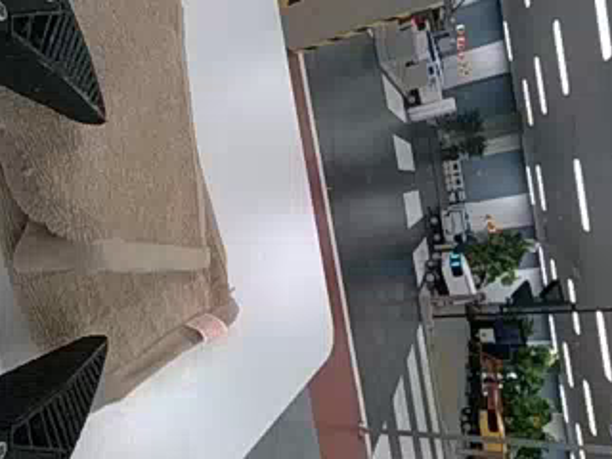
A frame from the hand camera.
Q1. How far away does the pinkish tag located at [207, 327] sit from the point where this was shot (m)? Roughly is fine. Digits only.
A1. 0.30

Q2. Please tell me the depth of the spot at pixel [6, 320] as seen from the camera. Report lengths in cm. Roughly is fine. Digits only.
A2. 21

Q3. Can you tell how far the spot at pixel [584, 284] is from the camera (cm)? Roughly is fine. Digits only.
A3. 861

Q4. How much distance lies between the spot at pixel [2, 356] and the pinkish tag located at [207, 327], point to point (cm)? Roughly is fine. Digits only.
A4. 13

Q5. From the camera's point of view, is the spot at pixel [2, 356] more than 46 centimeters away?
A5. no

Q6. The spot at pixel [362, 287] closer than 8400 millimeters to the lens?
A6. yes

